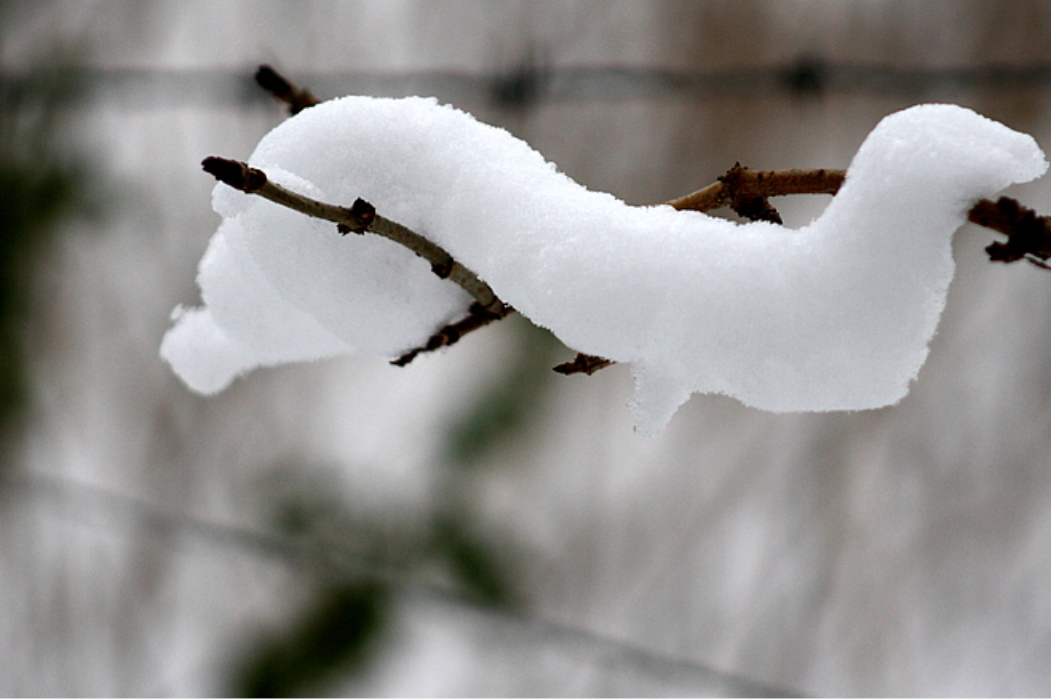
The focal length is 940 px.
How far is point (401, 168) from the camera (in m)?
0.198
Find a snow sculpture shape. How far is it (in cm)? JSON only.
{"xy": [594, 258], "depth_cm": 17.2}
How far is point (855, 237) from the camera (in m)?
0.160
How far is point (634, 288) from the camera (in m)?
0.170
